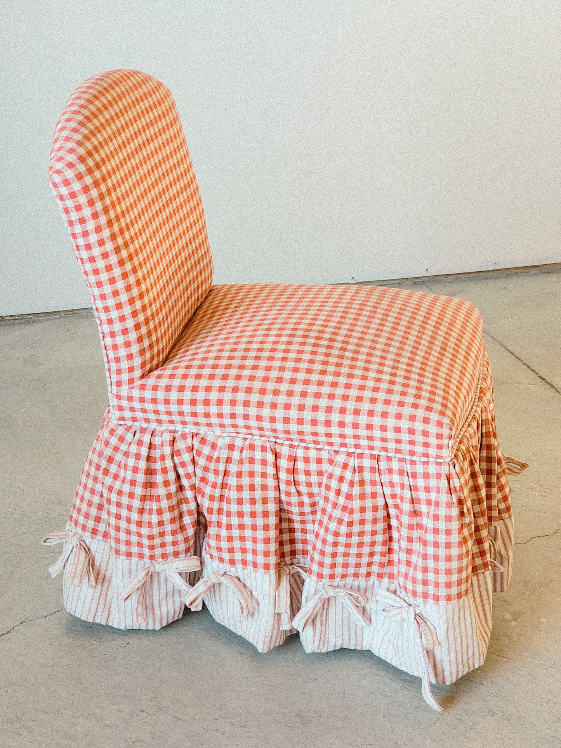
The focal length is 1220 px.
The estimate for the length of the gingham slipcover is 0.97 m.
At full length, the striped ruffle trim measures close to 0.64 m.
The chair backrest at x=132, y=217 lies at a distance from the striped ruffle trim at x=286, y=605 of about 0.59 m.
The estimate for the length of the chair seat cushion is 0.52 m.
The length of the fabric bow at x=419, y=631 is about 0.18 m.
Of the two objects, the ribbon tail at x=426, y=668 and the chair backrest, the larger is the chair backrest.
